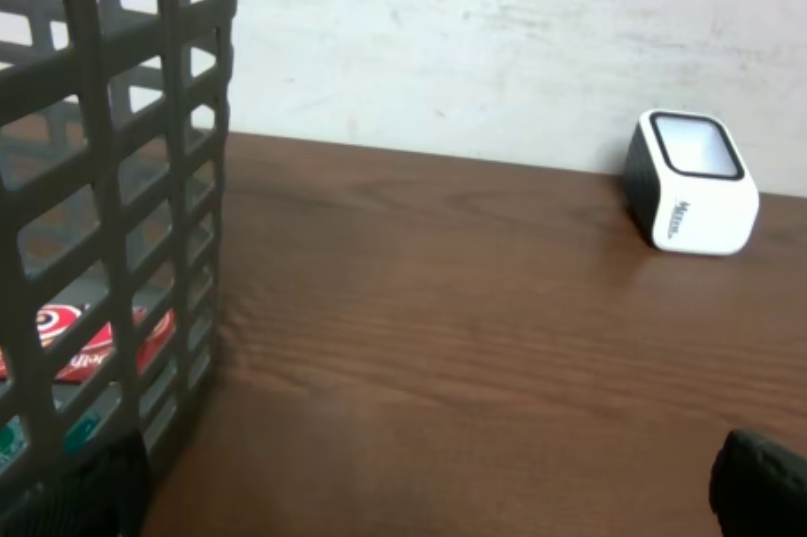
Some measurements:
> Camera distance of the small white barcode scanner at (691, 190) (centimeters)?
approx. 47.1 cm
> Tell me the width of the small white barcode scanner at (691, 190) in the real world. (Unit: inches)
approx. 4.6 in
